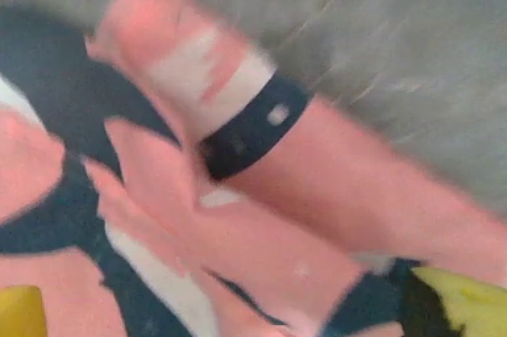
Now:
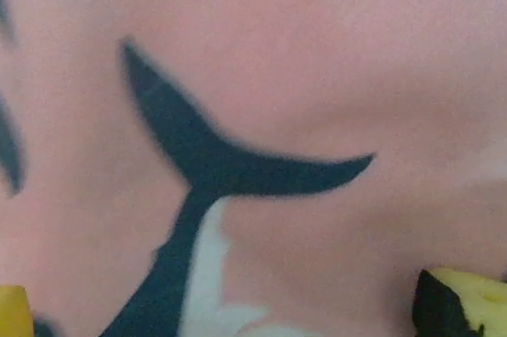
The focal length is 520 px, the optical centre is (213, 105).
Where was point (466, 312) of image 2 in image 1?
on the gripper
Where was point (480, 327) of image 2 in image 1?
on the gripper
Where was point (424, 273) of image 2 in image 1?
on the gripper
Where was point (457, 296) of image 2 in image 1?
on the gripper
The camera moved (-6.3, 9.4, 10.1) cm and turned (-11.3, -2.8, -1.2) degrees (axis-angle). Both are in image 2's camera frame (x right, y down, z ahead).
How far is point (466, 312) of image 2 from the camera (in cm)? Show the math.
Same point in image 1: it moves with the camera, so can't triangulate
Depth by eye ≈ 7.4 cm
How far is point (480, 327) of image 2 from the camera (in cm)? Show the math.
Same point in image 1: it moves with the camera, so can't triangulate
Depth by eye ≈ 7.1 cm
